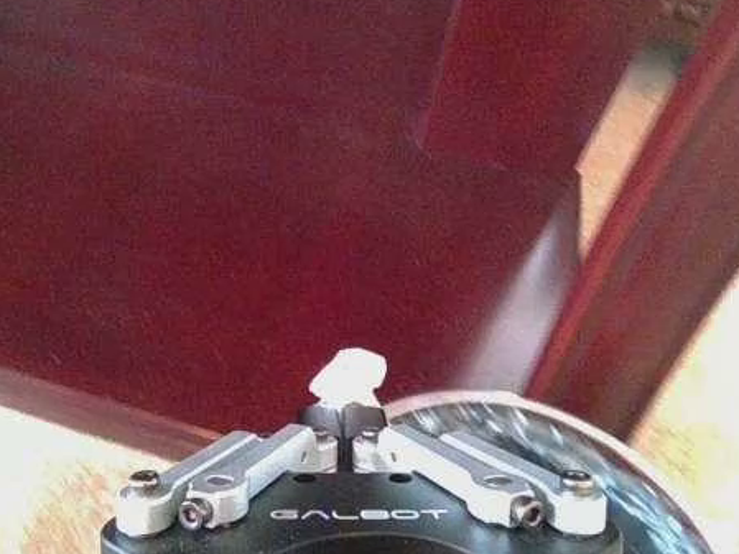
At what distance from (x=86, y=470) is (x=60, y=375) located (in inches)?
3.54

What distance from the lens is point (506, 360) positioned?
22.88 inches

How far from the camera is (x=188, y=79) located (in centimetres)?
74.4

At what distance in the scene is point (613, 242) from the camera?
35.1cm

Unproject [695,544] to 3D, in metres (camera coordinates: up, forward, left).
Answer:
(-0.124, 0.313, -0.150)

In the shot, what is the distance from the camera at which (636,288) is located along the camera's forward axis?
364 millimetres

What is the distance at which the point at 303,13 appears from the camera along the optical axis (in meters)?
0.663

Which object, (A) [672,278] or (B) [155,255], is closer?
(A) [672,278]

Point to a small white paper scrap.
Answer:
(351,369)

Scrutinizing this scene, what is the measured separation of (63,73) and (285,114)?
0.278 metres

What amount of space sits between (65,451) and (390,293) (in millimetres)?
323

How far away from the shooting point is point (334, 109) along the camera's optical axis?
0.734 meters

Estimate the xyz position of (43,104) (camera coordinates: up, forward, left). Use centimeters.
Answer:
(20.0, 70.5, 37.4)

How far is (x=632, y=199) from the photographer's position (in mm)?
335

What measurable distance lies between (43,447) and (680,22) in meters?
0.968

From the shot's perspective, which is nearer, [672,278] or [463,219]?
[672,278]

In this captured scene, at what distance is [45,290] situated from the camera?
0.553 metres

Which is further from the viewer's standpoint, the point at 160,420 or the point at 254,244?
the point at 254,244
